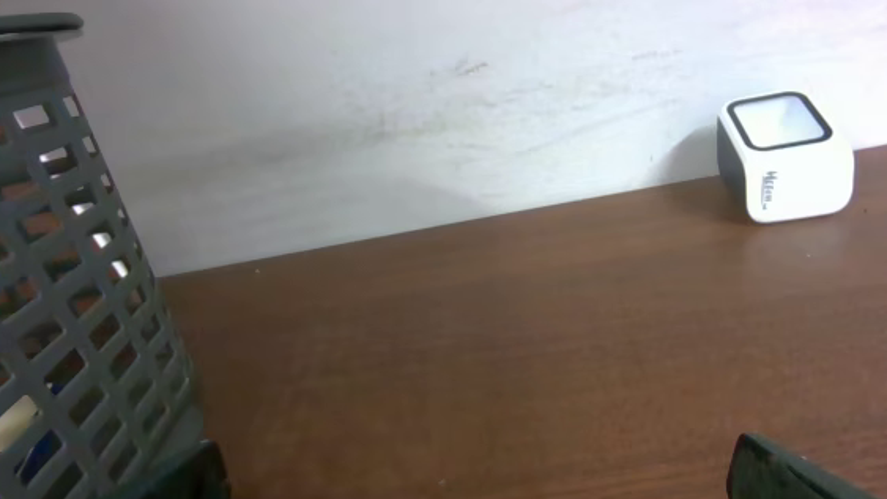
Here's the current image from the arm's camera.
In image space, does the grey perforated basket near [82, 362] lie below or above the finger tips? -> above
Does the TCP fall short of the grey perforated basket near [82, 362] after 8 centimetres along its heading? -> yes
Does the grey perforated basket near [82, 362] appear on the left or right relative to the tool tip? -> left
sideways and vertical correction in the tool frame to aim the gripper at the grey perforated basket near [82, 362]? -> 22.7 centimetres to the left, 9.4 centimetres down
